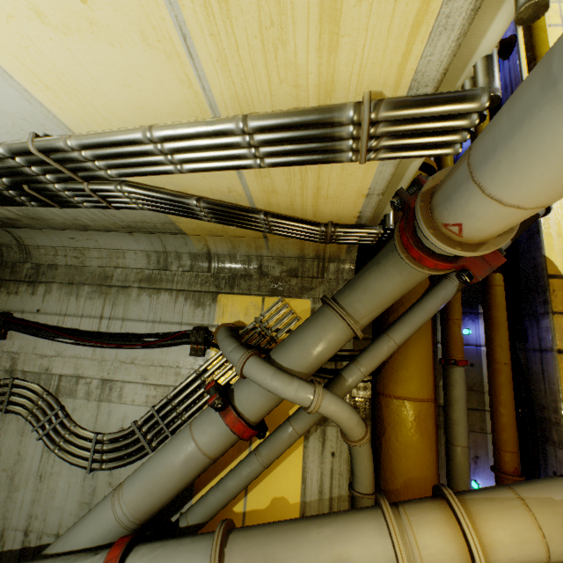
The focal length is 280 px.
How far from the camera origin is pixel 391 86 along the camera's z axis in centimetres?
141

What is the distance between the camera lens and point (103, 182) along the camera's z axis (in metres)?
2.45

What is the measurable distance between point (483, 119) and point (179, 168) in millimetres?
1837

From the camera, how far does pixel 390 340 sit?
10.6ft

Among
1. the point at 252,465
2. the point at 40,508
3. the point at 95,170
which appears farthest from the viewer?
the point at 40,508

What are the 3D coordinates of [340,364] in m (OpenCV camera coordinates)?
(0.76, 1.07, 3.62)

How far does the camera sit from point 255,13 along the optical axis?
1.14m

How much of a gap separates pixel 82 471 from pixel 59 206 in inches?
130

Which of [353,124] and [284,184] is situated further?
[284,184]

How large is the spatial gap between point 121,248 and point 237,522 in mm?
3887

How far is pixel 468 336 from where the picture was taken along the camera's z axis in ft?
13.0

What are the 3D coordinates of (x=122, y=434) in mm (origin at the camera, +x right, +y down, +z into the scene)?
(-2027, 1948, 3594)

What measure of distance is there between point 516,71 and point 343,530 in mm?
6474

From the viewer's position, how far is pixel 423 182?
2.23 meters

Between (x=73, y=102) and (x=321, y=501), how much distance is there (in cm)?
435

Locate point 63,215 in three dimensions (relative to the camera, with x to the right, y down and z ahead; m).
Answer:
(-2.65, -0.80, 3.43)

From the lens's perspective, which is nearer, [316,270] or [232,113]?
[232,113]

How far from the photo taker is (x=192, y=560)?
2311 millimetres

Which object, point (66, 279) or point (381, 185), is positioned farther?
point (66, 279)

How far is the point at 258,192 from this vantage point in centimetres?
252

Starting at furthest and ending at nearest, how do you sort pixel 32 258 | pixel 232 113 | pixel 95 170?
pixel 32 258 → pixel 95 170 → pixel 232 113

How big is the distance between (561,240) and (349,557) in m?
4.39

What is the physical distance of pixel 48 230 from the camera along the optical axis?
399cm
